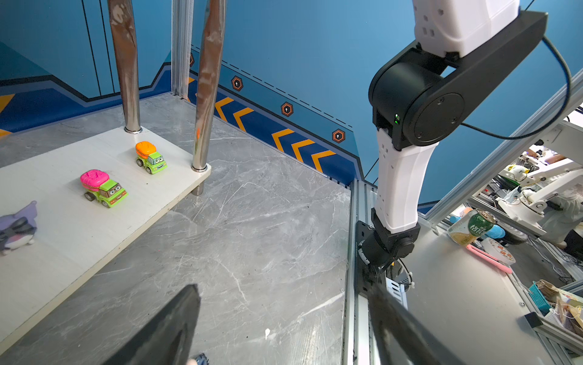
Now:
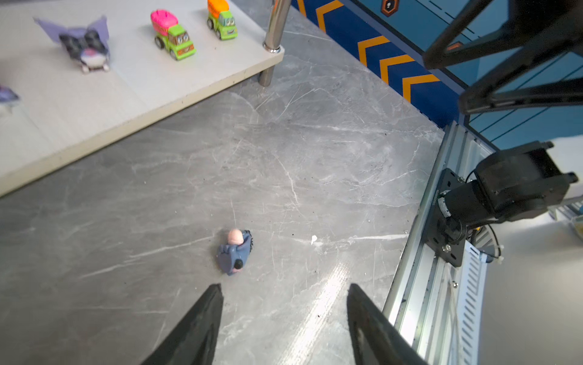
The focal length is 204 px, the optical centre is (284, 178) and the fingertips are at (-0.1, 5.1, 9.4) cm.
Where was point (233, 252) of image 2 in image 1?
out of view
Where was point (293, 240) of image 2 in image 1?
[248, 343]
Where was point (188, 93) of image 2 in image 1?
[124, 238]
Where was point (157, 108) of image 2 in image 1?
[93, 265]
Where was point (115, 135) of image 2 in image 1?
[46, 312]
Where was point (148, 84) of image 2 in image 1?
[81, 242]
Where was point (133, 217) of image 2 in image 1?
out of view
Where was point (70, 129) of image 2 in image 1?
out of view
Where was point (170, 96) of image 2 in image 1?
[105, 248]
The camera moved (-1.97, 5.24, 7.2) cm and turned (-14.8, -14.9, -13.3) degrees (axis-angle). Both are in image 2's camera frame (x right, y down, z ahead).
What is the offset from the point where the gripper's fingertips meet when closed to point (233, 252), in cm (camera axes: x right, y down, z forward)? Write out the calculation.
Match in image 1: out of view, so can't triangulate
Depth by eye ≈ 21.5 cm
Right of the camera ≈ -5.4 cm
Down from the camera ≈ 7.3 cm
Offset = (right, down, depth) - fingertips = (-5.4, 7.3, 21.5) - (-0.1, 5.1, 9.4) = (-5.3, 2.2, 12.1) cm
Is that point where the fingertips would close? no
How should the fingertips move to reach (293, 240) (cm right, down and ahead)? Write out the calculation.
Match in image 1: (248, 343)
Lens distortion: small, but non-square pixels can throw off triangulation
Depth by eye ≈ 27.5 cm
Right of the camera ≈ 1.2 cm
Down from the camera ≈ 7.8 cm
Offset = (right, down, depth) - fingertips = (1.2, 7.8, 27.5) - (-0.1, 5.1, 9.4) = (1.3, 2.7, 18.1) cm
Is that point where the fingertips would close? no
